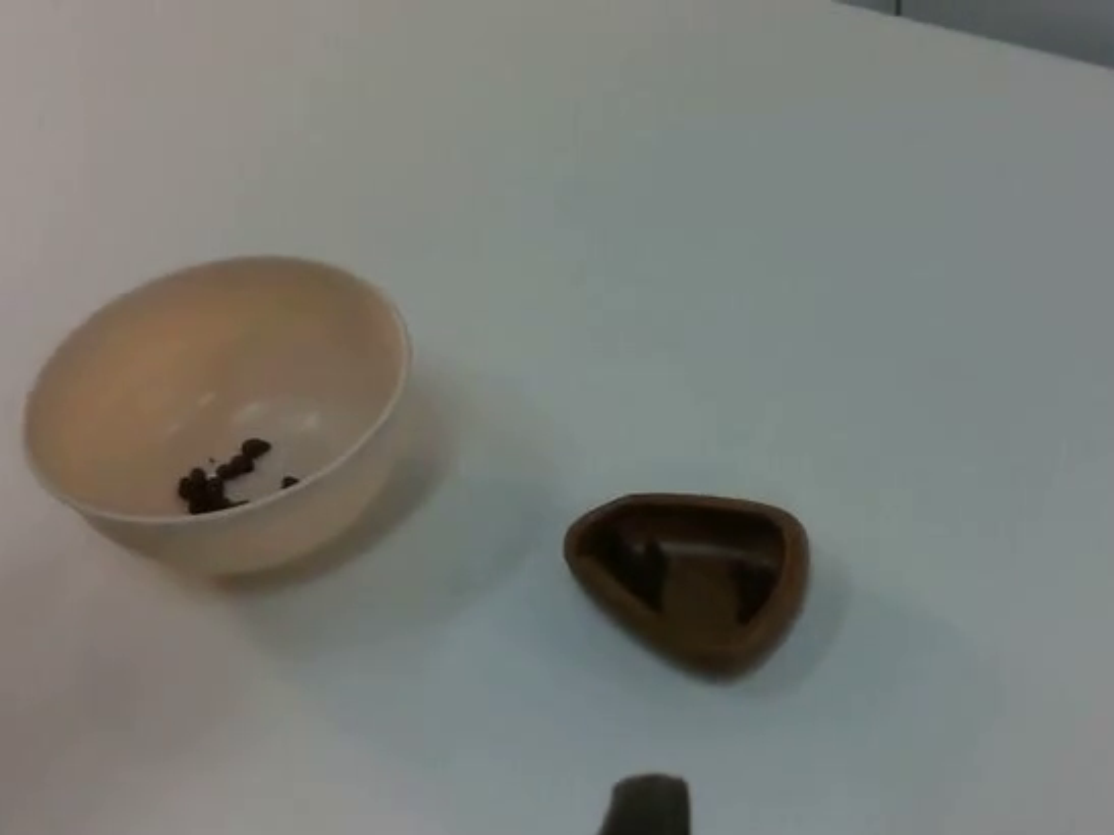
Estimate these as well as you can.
To fit around the cup, the fingers should spread 8.9 centimeters.
Given the cup and the bowl, the farther one from the lens is the bowl.
